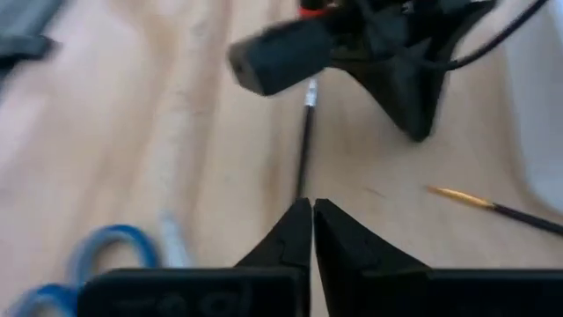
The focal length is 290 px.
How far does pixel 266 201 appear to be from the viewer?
169 mm

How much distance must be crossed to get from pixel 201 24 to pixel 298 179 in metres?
0.192

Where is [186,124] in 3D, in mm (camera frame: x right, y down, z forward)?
(-69, -25, 204)

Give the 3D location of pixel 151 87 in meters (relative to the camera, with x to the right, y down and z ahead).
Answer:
(-0.105, -0.058, 0.227)

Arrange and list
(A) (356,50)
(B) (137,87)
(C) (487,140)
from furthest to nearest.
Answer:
1. (B) (137,87)
2. (C) (487,140)
3. (A) (356,50)

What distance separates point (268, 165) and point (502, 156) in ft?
0.484

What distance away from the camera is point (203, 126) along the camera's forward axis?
7.95 inches

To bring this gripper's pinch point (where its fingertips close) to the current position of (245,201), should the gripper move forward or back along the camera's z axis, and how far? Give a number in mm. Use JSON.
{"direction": "forward", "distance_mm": 60}

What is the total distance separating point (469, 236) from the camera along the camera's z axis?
152 millimetres

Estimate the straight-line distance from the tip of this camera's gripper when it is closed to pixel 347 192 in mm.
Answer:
66

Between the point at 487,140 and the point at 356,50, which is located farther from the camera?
the point at 487,140

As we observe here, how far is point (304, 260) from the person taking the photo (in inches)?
2.42

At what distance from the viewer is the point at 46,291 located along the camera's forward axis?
14.2cm

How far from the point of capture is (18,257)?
6.17 inches

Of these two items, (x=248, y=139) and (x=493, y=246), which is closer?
(x=493, y=246)

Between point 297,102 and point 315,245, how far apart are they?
5.30 inches

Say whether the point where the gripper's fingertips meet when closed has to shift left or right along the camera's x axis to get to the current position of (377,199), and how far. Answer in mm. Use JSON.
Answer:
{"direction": "right", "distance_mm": 45}

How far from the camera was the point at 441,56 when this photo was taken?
15.7 centimetres

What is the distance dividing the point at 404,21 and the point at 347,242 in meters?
0.130

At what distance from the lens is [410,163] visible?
0.584 feet

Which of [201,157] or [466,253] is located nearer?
[466,253]

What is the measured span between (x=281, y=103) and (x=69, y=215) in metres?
0.153

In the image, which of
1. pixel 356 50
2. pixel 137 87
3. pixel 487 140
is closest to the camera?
pixel 356 50

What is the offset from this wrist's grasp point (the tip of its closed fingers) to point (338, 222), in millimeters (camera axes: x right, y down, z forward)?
(5, 0, -27)

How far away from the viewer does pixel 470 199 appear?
16.2 centimetres

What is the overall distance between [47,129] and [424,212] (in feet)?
0.863

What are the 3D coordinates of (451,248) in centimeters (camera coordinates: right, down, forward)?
(8.9, 4.7, 14.9)
